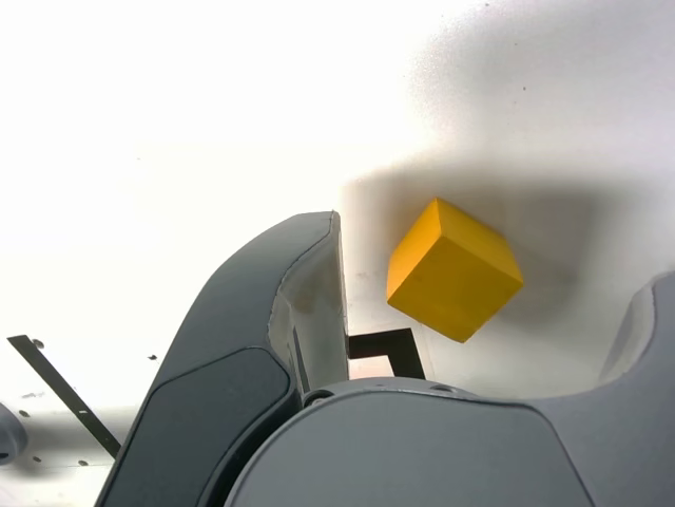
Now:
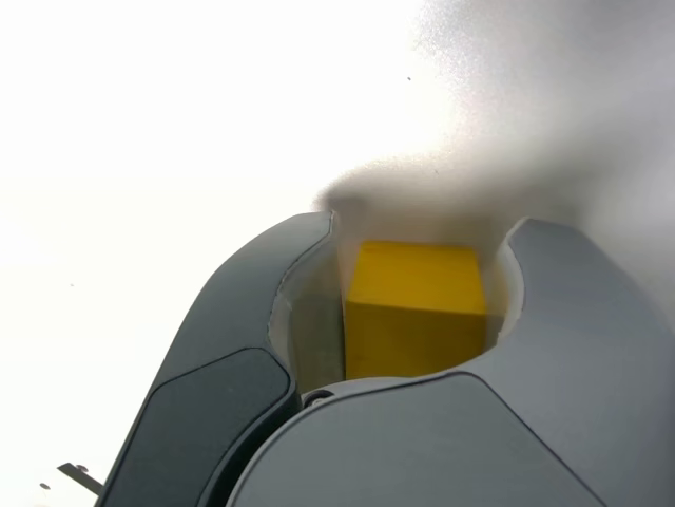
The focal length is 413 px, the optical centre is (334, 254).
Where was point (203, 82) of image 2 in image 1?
[368, 28]
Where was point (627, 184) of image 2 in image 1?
[626, 212]
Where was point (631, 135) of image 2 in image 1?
[643, 180]
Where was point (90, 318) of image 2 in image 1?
[139, 194]
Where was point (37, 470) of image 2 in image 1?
out of view
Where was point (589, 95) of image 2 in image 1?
[631, 144]
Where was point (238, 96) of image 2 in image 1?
[392, 50]
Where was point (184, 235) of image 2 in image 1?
[281, 145]
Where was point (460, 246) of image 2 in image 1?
[500, 223]
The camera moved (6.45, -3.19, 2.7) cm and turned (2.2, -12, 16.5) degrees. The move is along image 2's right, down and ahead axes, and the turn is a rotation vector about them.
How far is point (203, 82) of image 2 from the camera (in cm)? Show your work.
In image 1: (368, 28)
Lens distortion: small
Corrected for the turn = (368, 28) rotated by (-2.2, 12, -16.5) degrees = (390, 30)
Disparity in x = 390 − 203 = 187 px
Pixels from centre = 390 − 334 = 56 px
Depth = (focal length × move right − pixels from centre × move ahead) / disparity = (413 × 6.45 − 56 × 2.7) / 187 = (2663.85 − 151.2) / 187 = 2512.65 / 187 = 13.4 cm
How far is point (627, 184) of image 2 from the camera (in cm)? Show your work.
In image 1: (626, 212)
Lens distortion: small
Corrected for the turn = (626, 212) rotated by (-2.2, 12, -16.5) degrees = (748, 111)
Disparity in x = 748 − 627 = 121 px
Pixels from centre = 748 − 334 = 414 px
Depth = (focal length × move right − pixels from centre × move ahead) / disparity = (413 × 6.45 − 414 × 2.7) / 121 = (2663.85 − 1117.8) / 121 = 1546.05 / 121 = 12.8 cm
